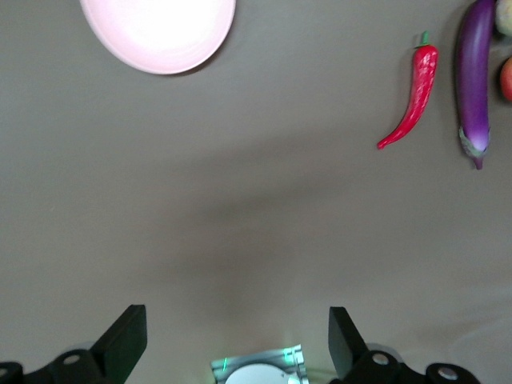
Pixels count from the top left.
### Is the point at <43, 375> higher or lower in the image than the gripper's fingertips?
Lower

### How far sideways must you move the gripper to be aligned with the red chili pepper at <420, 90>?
Right 251 mm

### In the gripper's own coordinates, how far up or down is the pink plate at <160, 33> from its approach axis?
Up 264 mm

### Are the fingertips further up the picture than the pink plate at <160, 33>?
No

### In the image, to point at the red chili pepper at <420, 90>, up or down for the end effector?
Up

